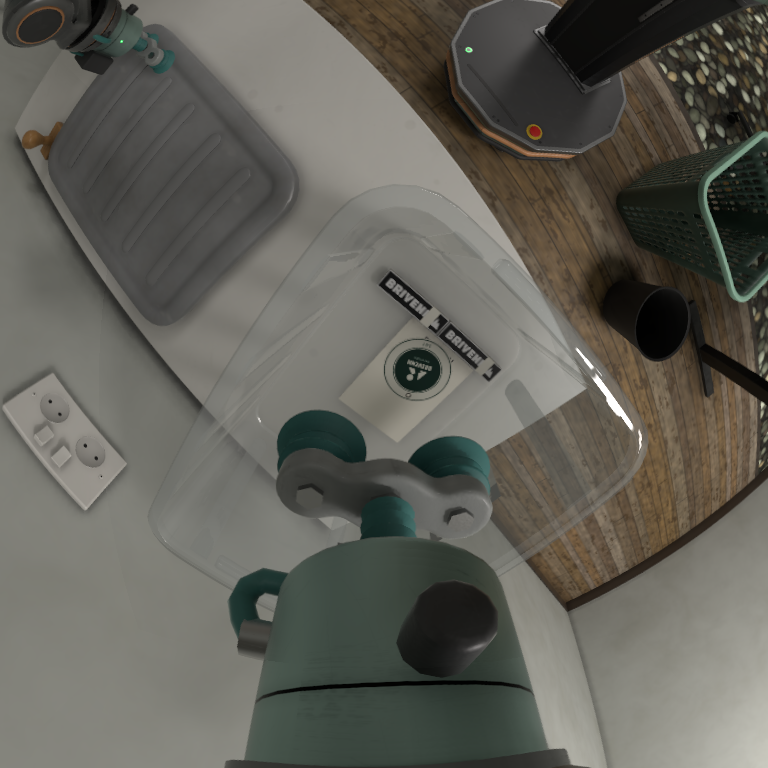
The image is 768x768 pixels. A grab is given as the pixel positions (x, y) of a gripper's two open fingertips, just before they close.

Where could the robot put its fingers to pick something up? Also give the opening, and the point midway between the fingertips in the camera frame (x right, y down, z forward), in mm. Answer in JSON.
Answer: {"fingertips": [[429, 339], [455, 312]], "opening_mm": 46, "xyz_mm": [71, -70, 433]}

